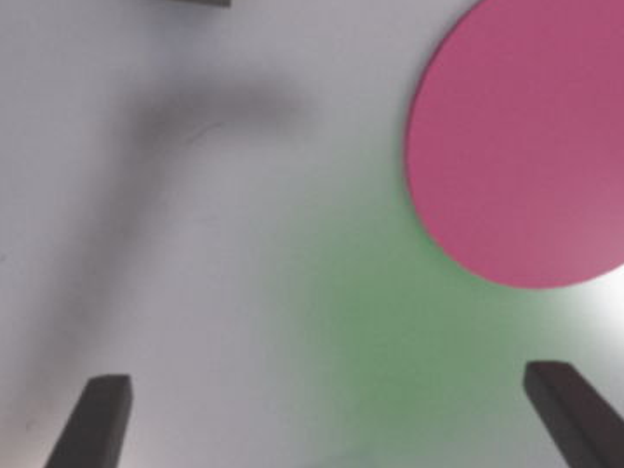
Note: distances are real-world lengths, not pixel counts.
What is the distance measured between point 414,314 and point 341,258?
0.111ft

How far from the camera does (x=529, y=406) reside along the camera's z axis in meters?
0.246

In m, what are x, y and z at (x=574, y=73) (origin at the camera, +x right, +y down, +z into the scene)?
(0.077, -0.047, 0.201)

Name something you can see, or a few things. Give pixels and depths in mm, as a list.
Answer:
- coaster (569, 120): 206 mm

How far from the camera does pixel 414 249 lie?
216 millimetres

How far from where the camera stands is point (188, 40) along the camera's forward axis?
7.11 inches

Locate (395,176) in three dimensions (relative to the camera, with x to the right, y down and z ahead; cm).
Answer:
(2.6, -1.8, 20.6)

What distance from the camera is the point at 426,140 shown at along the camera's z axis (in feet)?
0.654

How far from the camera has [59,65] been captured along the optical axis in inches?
6.93

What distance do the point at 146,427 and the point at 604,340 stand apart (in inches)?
6.52

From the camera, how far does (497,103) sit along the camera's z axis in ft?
0.655

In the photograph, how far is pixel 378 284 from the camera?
8.57 inches

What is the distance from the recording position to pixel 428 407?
0.783ft
